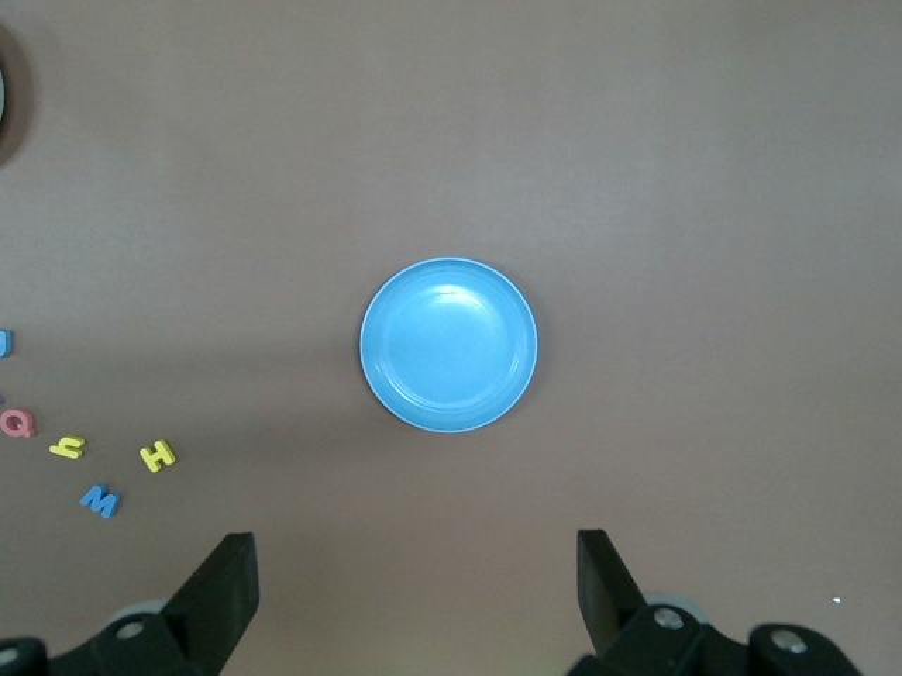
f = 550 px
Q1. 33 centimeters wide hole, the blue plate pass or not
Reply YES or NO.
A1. YES

